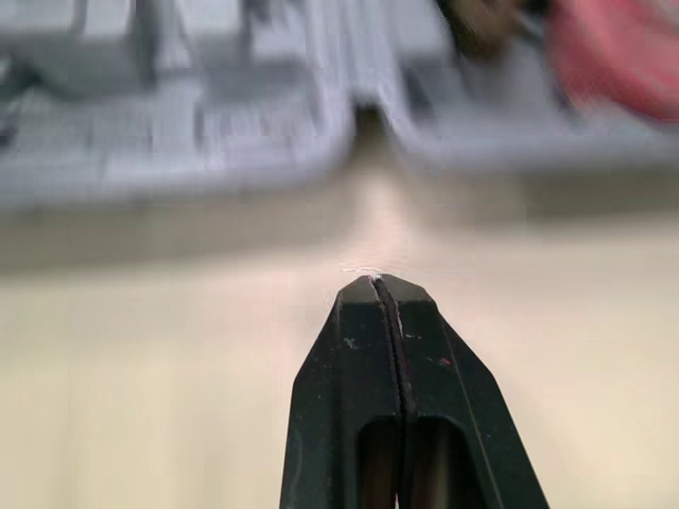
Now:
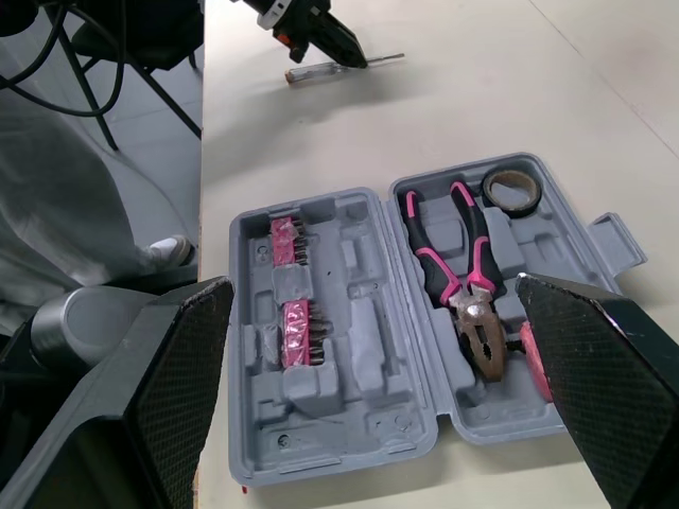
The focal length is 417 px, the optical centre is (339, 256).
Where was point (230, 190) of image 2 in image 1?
out of view
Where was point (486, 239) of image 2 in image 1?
out of view
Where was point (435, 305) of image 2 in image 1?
out of view
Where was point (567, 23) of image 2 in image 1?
out of view
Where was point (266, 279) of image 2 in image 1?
out of view
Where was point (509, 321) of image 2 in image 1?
out of view
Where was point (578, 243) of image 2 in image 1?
out of view
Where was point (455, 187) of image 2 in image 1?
out of view
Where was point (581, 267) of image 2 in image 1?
out of view
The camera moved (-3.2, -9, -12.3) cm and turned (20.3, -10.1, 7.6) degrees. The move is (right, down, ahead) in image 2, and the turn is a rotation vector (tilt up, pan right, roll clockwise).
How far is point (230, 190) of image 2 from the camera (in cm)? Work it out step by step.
In image 1: out of view, so can't triangulate
Depth ~ 39.0 cm
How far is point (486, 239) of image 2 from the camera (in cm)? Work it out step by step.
In image 1: out of view, so can't triangulate
Depth ~ 28.6 cm
